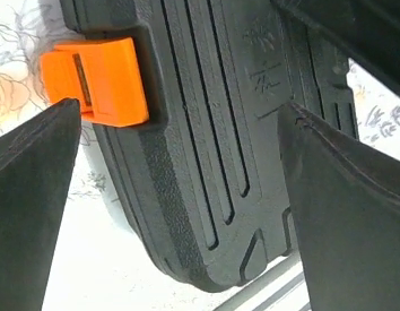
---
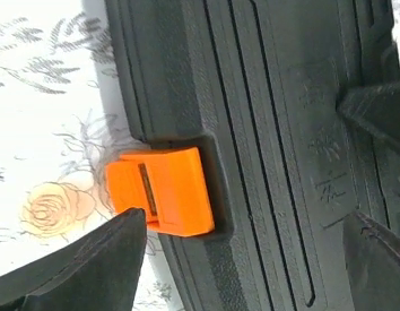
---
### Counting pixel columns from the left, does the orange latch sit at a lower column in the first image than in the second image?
yes

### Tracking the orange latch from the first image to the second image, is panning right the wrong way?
no

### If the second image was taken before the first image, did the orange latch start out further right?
yes

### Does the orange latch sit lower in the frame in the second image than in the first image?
yes

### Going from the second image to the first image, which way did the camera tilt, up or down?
down

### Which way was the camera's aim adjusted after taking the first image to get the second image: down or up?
up

